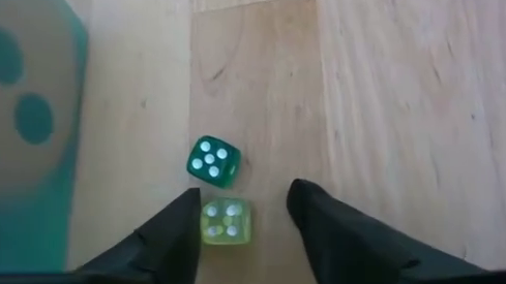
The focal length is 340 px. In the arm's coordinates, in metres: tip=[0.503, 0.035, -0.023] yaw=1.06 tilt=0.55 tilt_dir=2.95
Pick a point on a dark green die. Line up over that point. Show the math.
Dark green die: pixel (213, 161)
Going straight down, the gripper lands at: (252, 199)
Error right in the image ≈ -0.011 m
Error up in the image ≈ 0.012 m
Image right, in the arm's axes = (cos(yaw), sin(yaw)) = (cos(1.06), sin(1.06)) = (0.489, 0.872)
Image up, in the arm's axes = (-sin(yaw), cos(yaw)) = (-0.872, 0.489)
Move = error right × image right + error up × image up = -0.011 × (0.489, 0.872) + 0.012 × (-0.872, 0.489) = (-0.016, -0.004) m
Goal = tip + move = (0.503, 0.035) + (-0.016, -0.004) = (0.487, 0.031) m
Distance to move = √((-0.016)² + (-0.004)²) = 0.016 m
Lined up already (within 0.02 m)? 0.016 < 0.02, so yes
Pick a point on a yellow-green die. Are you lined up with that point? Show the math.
Yellow-green die: pixel (226, 222)
Going straight down, the gripper lands at: (252, 199)
Error right in the image ≈ -0.007 m
Error up in the image ≈ -0.008 m
Image right, in the arm's axes = (cos(yaw), sin(yaw)) = (cos(1.06), sin(1.06)) = (0.489, 0.872)
Image up, in the arm's axes = (-sin(yaw), cos(yaw)) = (-0.872, 0.489)
Move = error right × image right + error up × image up = -0.007 × (0.489, 0.872) + (-0.008) × (-0.872, 0.489) = (0.004, -0.010) m
Goal = tip + move = (0.503, 0.035) + (0.004, -0.010) = (0.507, 0.025) m
Distance to move = √(0.004² + (-0.010)²) = 0.011 m
Lined up (within 0.02 m)? 0.011 < 0.02, so yes
